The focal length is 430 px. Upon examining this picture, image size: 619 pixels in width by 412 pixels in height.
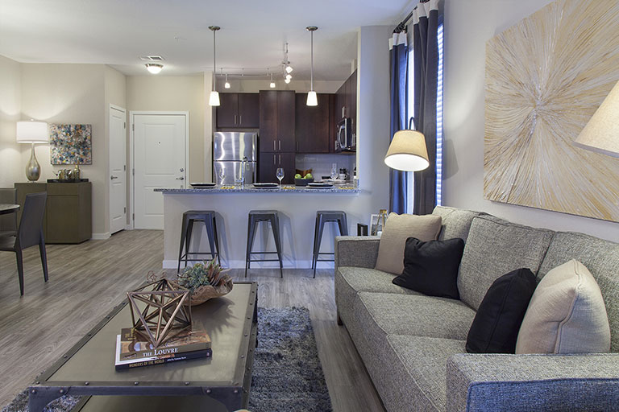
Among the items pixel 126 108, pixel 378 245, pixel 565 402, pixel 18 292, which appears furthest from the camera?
pixel 126 108

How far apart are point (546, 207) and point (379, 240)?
1216mm

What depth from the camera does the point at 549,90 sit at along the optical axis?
6.83 ft

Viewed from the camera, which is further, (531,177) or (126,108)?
(126,108)

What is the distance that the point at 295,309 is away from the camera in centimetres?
340

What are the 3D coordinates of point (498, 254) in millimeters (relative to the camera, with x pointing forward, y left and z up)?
(2041, -902, -233)

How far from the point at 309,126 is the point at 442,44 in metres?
3.99

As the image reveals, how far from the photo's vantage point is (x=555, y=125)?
2.04 m

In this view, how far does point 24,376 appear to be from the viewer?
2.30 metres

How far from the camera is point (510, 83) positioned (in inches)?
96.3

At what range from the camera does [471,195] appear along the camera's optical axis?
304 centimetres

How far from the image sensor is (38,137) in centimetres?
618

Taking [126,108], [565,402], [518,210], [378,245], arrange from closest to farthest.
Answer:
[565,402] → [518,210] → [378,245] → [126,108]

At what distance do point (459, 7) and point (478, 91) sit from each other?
2.48 ft

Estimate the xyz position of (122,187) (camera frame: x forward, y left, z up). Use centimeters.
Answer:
(738, 323, 33)

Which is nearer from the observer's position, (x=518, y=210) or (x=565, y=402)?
(x=565, y=402)

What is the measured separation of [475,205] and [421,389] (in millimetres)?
1884

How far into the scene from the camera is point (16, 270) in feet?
15.1

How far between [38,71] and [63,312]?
4884 mm

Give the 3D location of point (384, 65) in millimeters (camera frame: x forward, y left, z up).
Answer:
(4922, -867, 1618)

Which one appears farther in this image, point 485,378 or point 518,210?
point 518,210

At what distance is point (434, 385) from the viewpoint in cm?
135

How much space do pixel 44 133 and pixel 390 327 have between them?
629 cm
